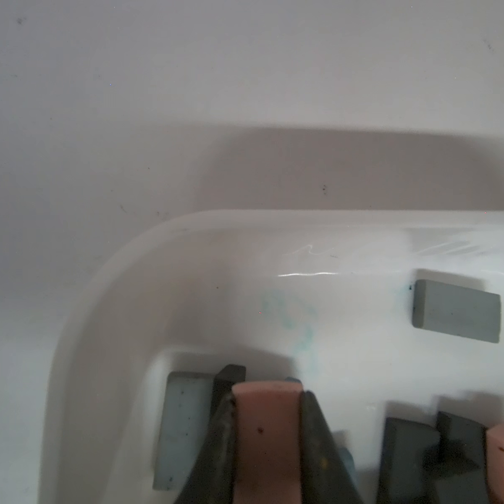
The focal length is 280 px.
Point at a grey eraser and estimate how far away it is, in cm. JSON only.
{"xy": [456, 316], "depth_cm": 14.8}
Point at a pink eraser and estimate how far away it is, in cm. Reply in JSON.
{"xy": [267, 440], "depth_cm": 8.1}
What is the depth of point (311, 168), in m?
0.161
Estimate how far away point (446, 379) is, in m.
0.151
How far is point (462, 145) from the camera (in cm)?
17.4
